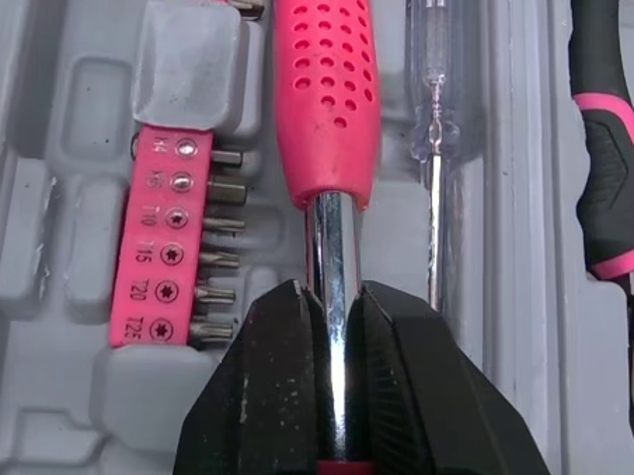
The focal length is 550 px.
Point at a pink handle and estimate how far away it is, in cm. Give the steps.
Location: (327, 79)
Edges: (277, 63), (375, 59)
Apparent size = √((375 − 277)² + (63 − 59)²) = 98 px
Actual size ≈ 2.0 cm
Depth = focal length × actual size ÷ apparent size = 550 × 2.0 ÷ 98 = 11.2 cm
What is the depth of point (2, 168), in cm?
11.2
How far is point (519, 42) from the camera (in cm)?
12.6
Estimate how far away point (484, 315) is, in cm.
11.5
